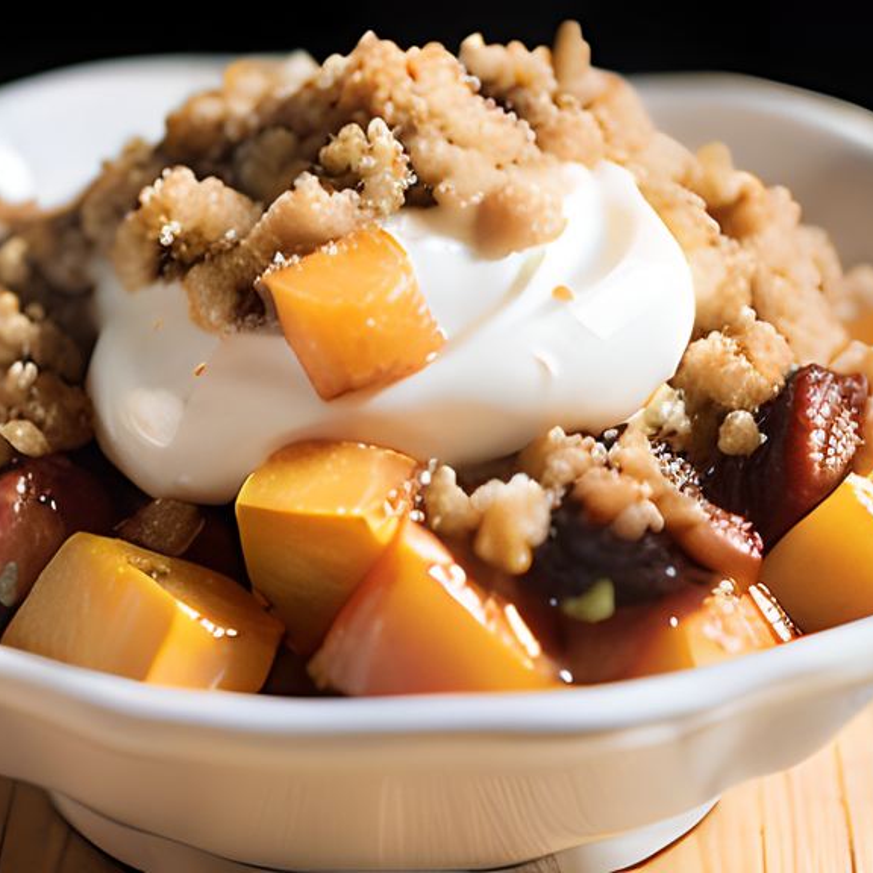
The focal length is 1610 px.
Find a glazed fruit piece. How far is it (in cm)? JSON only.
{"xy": [146, 617], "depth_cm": 15.3}
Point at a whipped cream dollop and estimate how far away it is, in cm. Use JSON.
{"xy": [452, 406], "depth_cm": 16.4}
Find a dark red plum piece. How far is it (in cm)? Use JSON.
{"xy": [607, 561], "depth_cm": 15.4}
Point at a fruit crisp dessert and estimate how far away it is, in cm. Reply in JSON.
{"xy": [399, 396], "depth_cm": 16.3}
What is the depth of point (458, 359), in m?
0.164
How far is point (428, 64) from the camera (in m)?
0.175
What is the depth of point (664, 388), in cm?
17.1
